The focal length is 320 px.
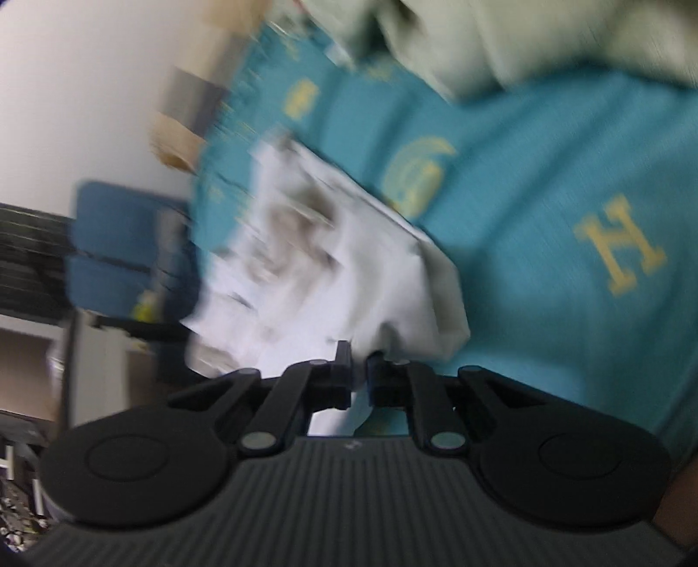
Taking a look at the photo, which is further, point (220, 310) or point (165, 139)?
point (165, 139)

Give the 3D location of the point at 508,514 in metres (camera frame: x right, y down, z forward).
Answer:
(0.025, 0.039, 0.037)

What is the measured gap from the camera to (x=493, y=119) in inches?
7.44

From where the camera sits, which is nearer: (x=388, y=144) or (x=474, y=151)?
(x=474, y=151)

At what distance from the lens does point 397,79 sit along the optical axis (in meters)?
0.29

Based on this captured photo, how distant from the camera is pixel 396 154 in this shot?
26.2 centimetres

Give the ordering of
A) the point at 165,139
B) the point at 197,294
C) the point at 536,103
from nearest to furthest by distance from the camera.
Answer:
the point at 536,103
the point at 165,139
the point at 197,294

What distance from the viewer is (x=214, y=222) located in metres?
0.66

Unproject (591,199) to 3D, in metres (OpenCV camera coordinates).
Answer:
(0.129, -0.039, 0.140)

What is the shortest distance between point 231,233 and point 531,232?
504 mm

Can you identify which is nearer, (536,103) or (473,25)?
(473,25)

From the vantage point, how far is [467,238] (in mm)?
194

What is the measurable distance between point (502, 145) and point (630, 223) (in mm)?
98

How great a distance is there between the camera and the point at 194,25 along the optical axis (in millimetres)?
726

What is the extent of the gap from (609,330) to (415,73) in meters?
0.25

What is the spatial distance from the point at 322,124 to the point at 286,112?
134 mm

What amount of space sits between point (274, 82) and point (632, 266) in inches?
24.93

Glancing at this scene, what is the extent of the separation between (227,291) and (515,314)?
1.081 feet

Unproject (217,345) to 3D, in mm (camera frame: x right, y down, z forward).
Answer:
(-166, 90, 361)

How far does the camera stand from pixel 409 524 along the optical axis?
0.04 metres

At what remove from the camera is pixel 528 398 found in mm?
71

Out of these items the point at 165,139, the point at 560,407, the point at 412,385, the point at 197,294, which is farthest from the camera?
the point at 197,294

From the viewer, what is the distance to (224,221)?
23.53 inches
